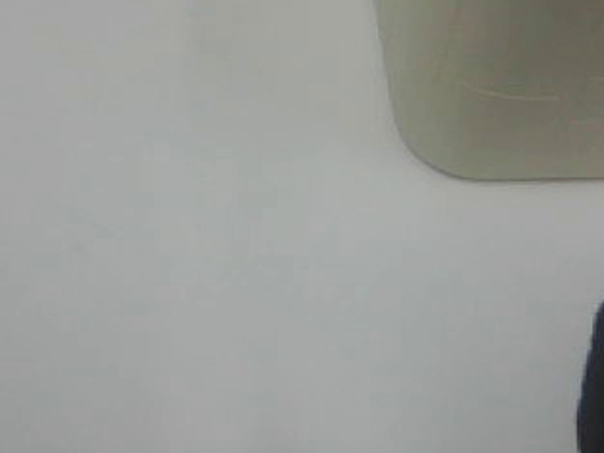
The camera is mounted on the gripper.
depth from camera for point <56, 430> approximately 33.6 cm
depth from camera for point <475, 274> approximately 38.8 cm
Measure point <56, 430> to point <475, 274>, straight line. approximately 16.8 cm
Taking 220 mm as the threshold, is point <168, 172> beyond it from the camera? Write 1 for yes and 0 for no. 1
